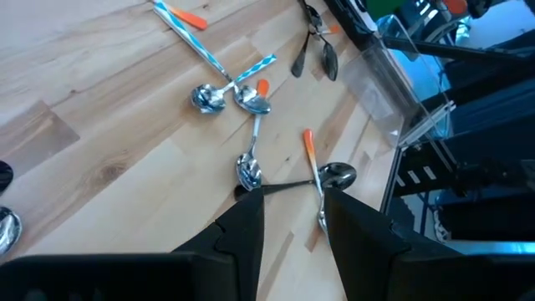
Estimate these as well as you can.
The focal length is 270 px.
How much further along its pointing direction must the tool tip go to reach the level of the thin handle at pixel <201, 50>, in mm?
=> 252 millimetres
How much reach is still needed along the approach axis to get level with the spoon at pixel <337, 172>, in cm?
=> 26.0 centimetres
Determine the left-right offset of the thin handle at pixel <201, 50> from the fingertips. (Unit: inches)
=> 3.7 inches to the left
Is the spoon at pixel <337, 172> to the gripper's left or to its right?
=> right
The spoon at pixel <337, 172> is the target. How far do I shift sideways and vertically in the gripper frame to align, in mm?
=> 85 millimetres to the right, 104 millimetres down
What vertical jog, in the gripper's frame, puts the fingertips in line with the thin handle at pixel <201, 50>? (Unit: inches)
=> 2.4 inches up
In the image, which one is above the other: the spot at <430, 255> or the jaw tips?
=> the jaw tips
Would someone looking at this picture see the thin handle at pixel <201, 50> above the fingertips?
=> yes
